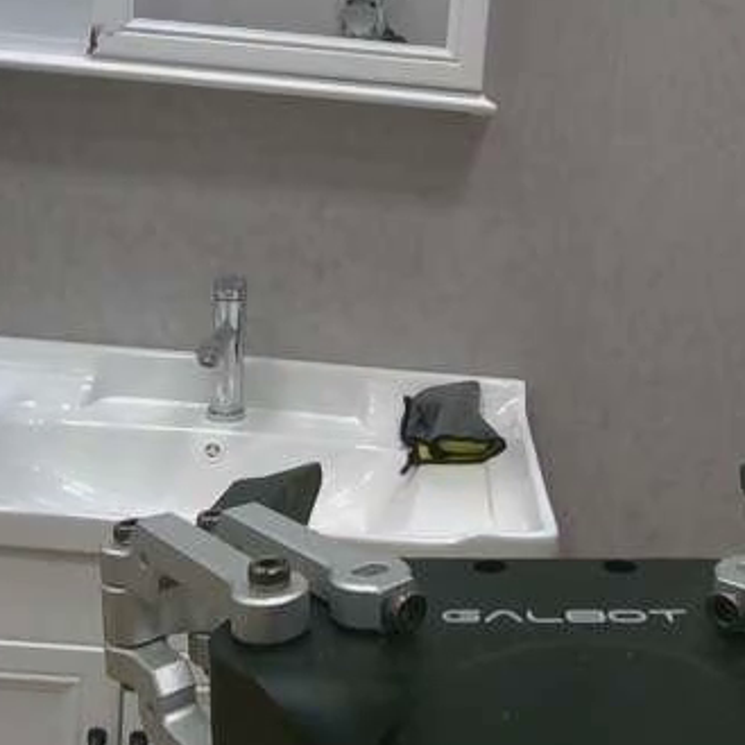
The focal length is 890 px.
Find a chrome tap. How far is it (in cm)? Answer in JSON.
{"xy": [220, 352], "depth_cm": 108.6}
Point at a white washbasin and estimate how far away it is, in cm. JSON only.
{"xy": [80, 440], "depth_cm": 109.1}
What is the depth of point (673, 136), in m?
1.185
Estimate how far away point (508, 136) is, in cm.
117.8
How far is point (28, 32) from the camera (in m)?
1.123
